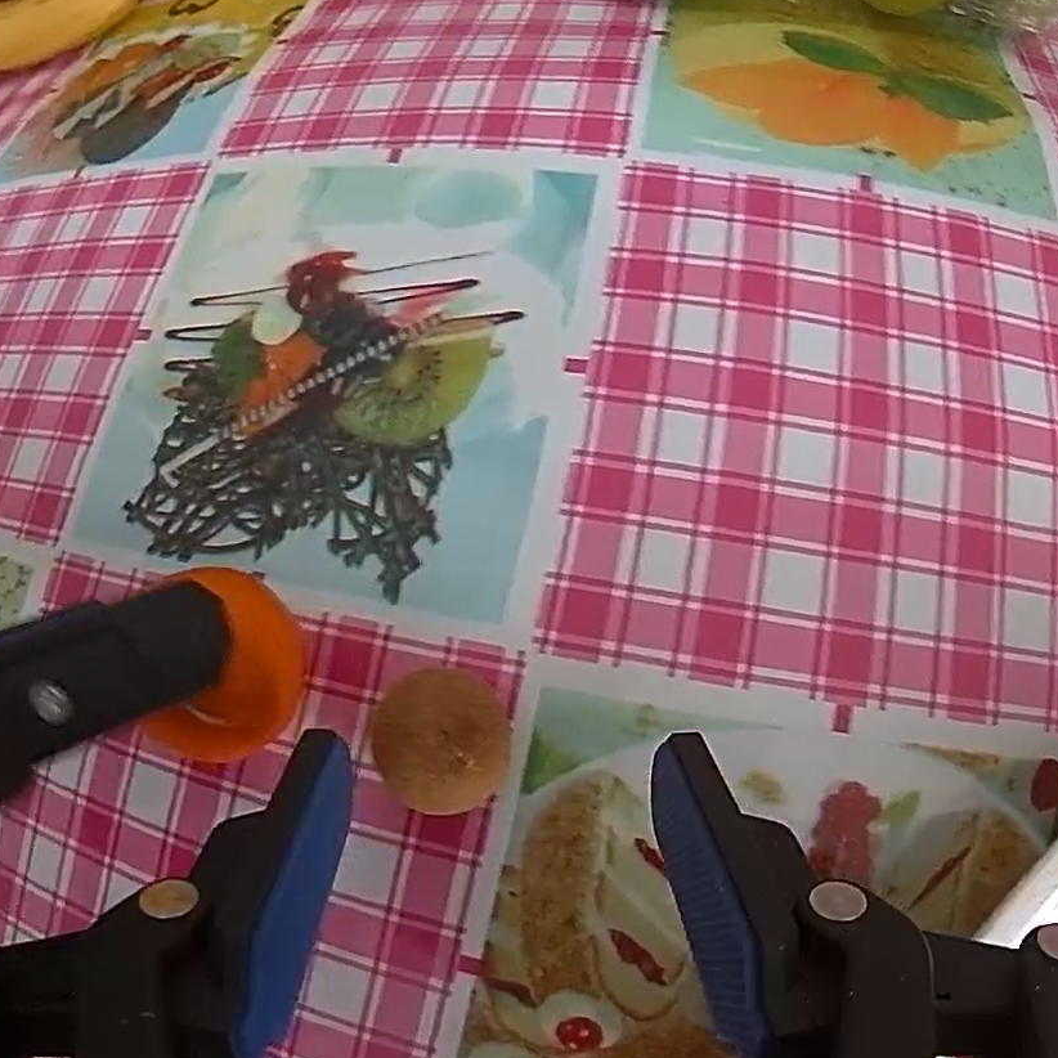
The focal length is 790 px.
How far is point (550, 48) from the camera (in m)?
0.21
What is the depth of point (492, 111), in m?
0.20
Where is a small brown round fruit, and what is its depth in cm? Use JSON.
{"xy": [442, 742], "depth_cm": 13.1}
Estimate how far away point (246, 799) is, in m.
0.15
